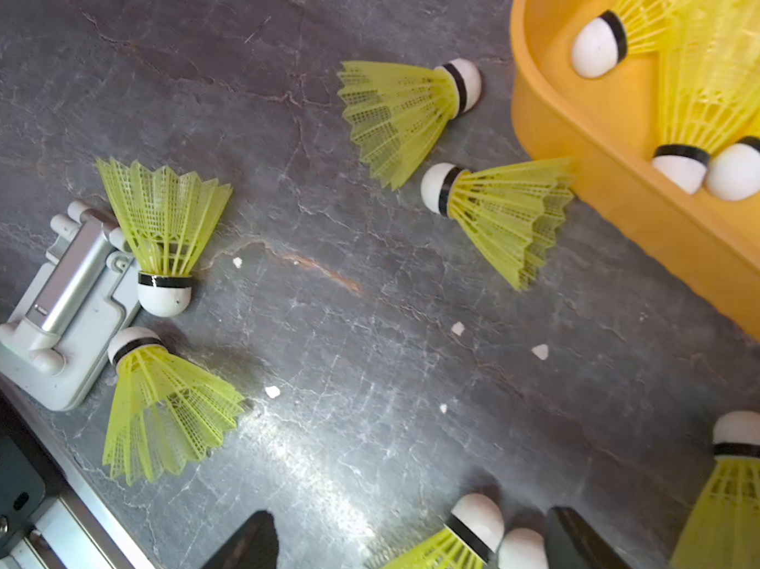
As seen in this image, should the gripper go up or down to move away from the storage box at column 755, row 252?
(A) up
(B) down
(B)
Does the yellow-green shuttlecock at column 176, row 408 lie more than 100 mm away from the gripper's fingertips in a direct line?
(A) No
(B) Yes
(B)
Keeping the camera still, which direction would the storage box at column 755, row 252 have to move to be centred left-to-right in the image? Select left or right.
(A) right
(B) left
(B)
